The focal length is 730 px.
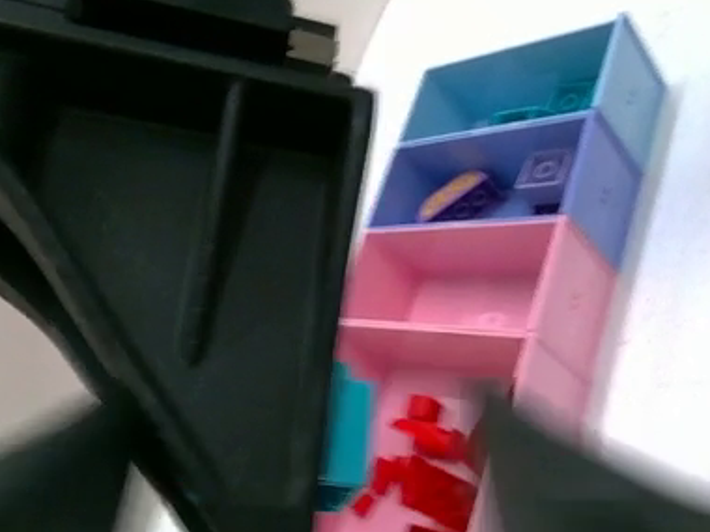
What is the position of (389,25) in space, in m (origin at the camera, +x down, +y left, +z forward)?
(-0.260, -0.037, 0.810)

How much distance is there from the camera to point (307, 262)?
0.127 meters

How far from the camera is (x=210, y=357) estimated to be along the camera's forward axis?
11.6 cm

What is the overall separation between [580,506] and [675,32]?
1.775 ft

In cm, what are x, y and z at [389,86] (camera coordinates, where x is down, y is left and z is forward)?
(-18.0, -3.4, 75.3)

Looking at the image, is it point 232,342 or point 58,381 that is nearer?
point 232,342

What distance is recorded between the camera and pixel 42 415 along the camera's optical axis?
58.2 centimetres

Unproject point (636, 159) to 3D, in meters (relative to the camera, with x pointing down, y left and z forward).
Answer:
(-0.070, -0.185, 0.492)

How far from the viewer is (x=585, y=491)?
85 mm

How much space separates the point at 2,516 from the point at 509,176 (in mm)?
500

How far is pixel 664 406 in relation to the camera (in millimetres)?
410

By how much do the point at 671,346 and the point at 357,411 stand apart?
352mm

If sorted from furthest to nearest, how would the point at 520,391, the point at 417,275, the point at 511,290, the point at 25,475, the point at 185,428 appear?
the point at 417,275, the point at 511,290, the point at 520,391, the point at 185,428, the point at 25,475

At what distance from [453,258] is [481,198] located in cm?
5.9

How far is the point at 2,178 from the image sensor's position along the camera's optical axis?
0.379 feet

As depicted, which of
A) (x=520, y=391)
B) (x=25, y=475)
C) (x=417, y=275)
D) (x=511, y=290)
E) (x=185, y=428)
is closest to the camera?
(x=25, y=475)

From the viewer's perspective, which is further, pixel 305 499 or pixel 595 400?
pixel 595 400

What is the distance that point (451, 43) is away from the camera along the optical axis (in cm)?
71.9

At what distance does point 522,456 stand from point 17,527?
63 mm

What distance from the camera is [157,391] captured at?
113 millimetres

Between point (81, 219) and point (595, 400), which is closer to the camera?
point (81, 219)

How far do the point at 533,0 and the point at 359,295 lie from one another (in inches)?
12.88

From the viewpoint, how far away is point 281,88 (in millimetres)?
126
